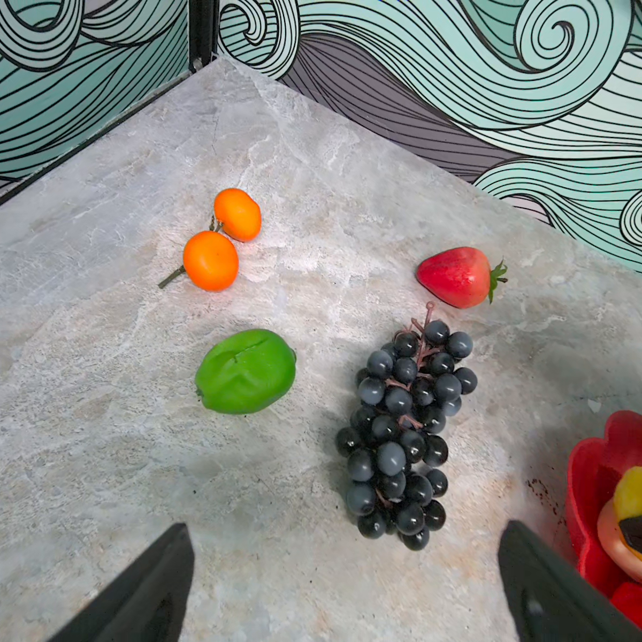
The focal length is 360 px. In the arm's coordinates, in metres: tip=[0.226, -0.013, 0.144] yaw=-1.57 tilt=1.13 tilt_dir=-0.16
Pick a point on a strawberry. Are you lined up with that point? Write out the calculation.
Strawberry: at (457, 276)
Spot straight below the gripper: (263, 575)
Offset right in the image ~ 0.152 m
Offset up in the image ~ 0.233 m
Image right, in the arm's axes = (cos(yaw), sin(yaw)) = (cos(-1.57), sin(-1.57)) = (0.001, -1.000)
Image up, in the arm's axes = (-sin(yaw), cos(yaw)) = (1.000, 0.001)
Move = offset right * image right + offset up * image up = 0.152 * (0.001, -1.000) + 0.233 * (1.000, 0.001) = (0.233, -0.152) m
Goal = tip + move = (0.226, -0.013) + (0.233, -0.152) = (0.459, -0.165) m
Length of the move = sqrt(0.233**2 + (-0.152)**2) = 0.278 m
Lined up (within 0.02 m)? 0.278 >= 0.02, so no
